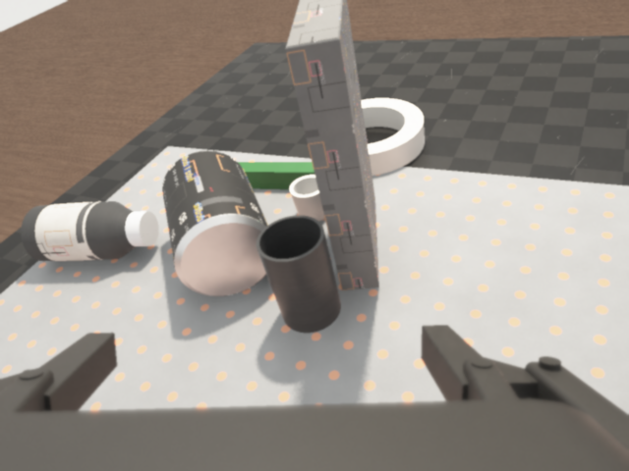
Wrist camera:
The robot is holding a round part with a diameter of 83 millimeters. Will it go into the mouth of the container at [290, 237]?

No.

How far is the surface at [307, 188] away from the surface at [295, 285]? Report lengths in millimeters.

150

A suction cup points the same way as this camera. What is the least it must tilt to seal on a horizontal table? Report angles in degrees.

50

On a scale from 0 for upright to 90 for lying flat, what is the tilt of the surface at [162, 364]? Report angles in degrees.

90

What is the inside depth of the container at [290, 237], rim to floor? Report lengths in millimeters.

62

